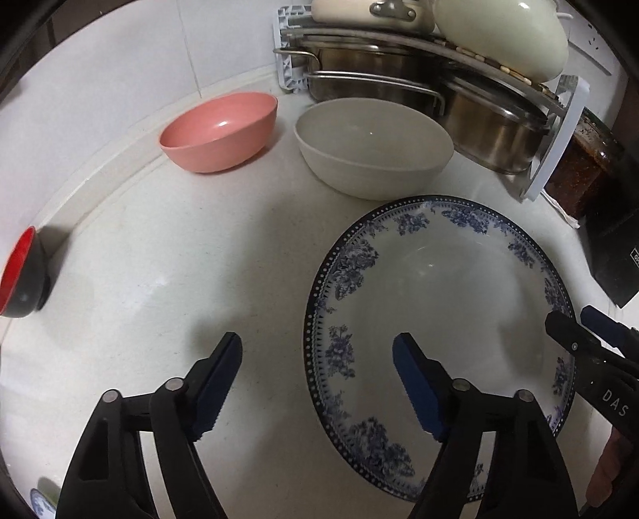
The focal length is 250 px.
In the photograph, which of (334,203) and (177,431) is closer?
(177,431)

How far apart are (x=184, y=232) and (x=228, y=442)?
16.4 centimetres

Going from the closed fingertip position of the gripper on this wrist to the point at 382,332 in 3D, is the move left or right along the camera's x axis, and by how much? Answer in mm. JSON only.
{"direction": "right", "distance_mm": 40}

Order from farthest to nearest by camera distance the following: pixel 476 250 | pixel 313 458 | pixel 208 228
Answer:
pixel 208 228, pixel 476 250, pixel 313 458

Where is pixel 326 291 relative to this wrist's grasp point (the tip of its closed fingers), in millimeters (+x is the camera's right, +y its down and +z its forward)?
(6, -23, 10)

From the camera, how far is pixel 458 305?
144mm

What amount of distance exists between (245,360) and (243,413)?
0.032 metres

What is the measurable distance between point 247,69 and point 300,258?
0.335 m

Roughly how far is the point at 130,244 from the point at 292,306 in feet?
0.569

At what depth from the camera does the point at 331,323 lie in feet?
0.433

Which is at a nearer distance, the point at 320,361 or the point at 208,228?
the point at 320,361

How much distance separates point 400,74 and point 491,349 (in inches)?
11.91

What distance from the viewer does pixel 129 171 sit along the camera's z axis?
240mm

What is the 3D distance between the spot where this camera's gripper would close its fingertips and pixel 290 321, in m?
0.022

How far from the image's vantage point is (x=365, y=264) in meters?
0.152

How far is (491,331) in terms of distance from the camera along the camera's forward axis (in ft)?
0.433

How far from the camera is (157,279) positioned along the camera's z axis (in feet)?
0.539

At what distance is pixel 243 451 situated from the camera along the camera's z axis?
105mm

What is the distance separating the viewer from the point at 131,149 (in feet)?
0.740

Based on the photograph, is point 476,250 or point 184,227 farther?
point 184,227

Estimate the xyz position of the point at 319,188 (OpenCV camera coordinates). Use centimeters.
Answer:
(0.3, -7.2, 20.3)

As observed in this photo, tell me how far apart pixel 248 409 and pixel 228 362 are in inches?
1.93

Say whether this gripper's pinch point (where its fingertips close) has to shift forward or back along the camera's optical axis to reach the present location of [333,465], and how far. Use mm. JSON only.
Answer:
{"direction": "back", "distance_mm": 29}

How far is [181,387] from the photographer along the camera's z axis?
66mm

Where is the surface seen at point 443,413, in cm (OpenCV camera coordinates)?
(3.9, 4.4, 5.9)

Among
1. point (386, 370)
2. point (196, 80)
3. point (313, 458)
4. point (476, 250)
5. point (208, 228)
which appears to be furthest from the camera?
point (196, 80)

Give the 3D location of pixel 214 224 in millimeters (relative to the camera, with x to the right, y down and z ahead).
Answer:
(-84, -39, 188)
